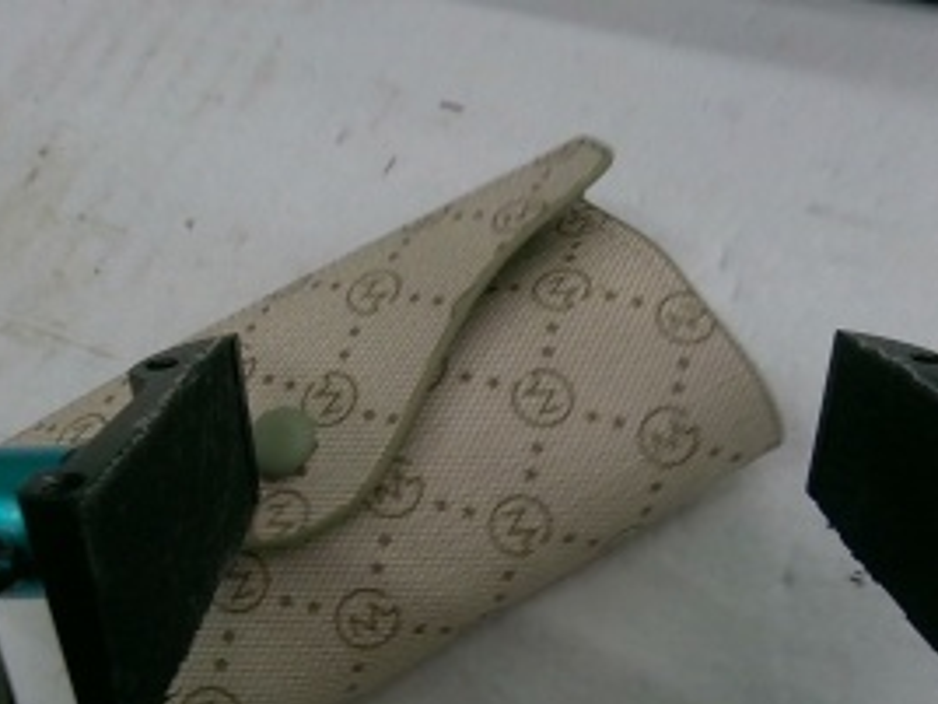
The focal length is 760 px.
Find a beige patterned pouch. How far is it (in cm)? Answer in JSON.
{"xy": [505, 359], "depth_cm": 10.8}
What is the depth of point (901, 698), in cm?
10.6
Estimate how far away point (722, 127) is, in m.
0.150
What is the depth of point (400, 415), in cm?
10.0
